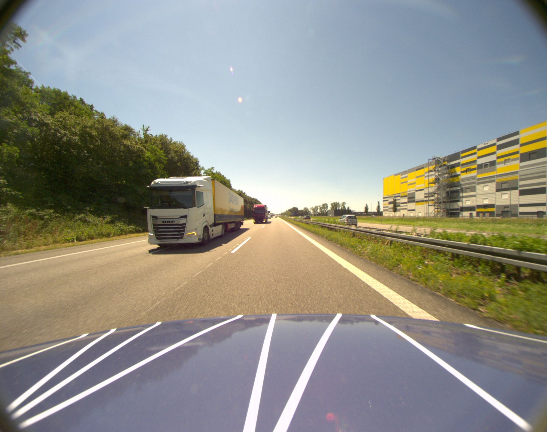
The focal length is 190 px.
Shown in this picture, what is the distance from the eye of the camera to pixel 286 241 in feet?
39.6

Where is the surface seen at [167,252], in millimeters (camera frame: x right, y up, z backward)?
(-5255, -1669, -9453)

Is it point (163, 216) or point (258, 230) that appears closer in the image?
point (163, 216)

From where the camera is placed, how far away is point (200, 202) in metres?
10.5

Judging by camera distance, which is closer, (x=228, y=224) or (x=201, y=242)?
(x=201, y=242)

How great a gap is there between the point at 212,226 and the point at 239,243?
6.93ft

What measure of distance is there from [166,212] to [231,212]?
8437 mm

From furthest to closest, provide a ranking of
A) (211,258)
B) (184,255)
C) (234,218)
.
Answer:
(234,218)
(184,255)
(211,258)

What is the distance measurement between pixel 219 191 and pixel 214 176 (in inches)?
1702

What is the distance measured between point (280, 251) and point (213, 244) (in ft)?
15.5

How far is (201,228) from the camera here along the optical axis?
10.0 m

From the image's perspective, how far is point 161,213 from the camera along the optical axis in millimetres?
9271

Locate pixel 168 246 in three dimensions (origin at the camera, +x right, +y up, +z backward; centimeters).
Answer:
(-509, -138, -924)

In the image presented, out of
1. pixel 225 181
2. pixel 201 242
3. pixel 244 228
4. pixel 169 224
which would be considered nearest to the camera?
pixel 169 224

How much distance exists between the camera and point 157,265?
22.6 feet

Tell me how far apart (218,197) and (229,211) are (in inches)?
136

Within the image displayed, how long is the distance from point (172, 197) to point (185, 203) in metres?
2.10

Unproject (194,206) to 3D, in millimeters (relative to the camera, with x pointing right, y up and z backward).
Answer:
(-3988, 594, -9500)

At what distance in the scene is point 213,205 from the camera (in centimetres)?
1222

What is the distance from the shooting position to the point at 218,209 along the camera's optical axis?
43.2 feet

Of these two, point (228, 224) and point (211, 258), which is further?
point (228, 224)

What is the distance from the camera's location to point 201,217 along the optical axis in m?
10.1

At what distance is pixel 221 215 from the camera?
46.1ft
